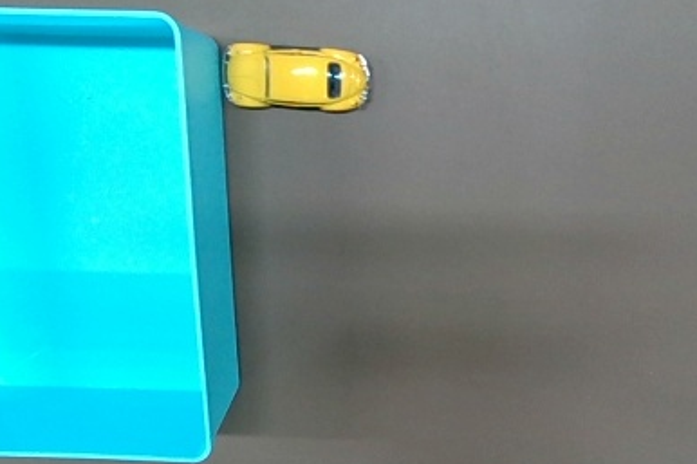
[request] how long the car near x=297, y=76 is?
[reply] I make the car near x=297, y=76 about 4.2 in.
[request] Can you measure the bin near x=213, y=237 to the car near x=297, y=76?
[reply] About 5.4 in, straight-line.
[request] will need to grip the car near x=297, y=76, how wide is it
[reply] roughly 1.7 in
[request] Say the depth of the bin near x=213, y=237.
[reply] It's about 20.9 in away.
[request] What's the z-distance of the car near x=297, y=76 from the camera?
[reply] The depth is 20.4 in.
